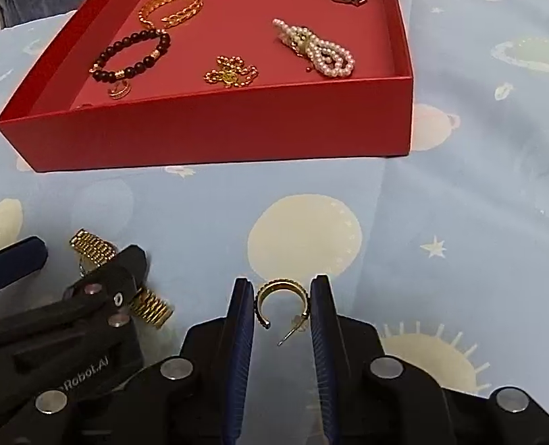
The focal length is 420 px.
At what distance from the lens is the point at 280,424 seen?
0.14 m

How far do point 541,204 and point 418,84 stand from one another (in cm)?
9.9

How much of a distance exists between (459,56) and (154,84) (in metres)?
0.20

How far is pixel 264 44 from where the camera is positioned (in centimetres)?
27.1

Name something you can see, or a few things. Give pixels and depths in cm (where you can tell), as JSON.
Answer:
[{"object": "tray", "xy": [226, 129], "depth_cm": 19.5}, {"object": "gold hoop earring", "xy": [275, 299]}]

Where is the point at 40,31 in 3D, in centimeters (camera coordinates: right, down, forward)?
(-27.8, -21.7, 39.3)

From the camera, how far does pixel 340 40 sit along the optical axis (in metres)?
0.26

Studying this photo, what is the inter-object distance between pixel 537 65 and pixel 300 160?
16.0 cm

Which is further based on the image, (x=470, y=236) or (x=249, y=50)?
(x=249, y=50)

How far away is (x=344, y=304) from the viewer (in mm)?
166

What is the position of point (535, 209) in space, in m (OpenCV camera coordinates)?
(0.120, -0.003, 0.164)

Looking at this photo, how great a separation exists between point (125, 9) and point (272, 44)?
0.570ft

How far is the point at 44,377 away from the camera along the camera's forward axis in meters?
0.10

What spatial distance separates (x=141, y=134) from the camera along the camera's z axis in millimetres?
205

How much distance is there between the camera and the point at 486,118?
0.19m

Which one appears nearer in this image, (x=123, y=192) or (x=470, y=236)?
(x=470, y=236)

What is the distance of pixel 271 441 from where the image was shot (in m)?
0.14

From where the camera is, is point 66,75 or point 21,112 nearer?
point 21,112
